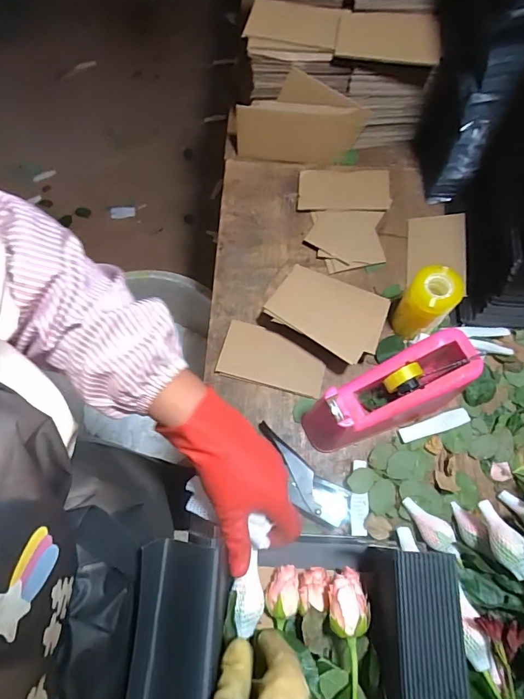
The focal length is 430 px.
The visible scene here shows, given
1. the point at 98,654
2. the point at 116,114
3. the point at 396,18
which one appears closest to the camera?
the point at 98,654

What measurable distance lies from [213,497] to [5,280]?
9.24 inches

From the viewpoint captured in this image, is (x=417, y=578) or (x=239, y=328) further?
(x=239, y=328)

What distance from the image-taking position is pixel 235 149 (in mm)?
740

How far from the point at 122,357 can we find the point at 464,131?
0.523m

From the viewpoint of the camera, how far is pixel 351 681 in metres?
0.337

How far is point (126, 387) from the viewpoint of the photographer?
1.136 ft

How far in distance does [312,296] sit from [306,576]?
33.9 cm

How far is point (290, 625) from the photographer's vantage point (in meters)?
0.383

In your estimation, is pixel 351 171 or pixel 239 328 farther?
pixel 351 171

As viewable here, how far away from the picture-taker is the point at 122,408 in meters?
0.368

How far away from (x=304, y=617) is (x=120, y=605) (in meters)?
0.161

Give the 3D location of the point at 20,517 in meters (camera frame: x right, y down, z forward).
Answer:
(-0.115, 0.080, 0.198)

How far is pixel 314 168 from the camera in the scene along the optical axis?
0.705 m

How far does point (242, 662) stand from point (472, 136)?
64.7 cm

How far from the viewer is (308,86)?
0.642 m

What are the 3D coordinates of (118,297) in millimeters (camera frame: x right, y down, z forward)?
(-119, -42, 357)

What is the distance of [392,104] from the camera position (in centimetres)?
64.9

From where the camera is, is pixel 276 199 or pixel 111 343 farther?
pixel 276 199

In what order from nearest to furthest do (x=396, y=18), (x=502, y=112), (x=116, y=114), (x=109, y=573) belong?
(x=109, y=573) → (x=502, y=112) → (x=396, y=18) → (x=116, y=114)

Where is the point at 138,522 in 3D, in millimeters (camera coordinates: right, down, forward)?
(-105, 148, 353)

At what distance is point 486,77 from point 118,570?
645 millimetres

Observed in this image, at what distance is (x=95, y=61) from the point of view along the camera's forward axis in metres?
2.048
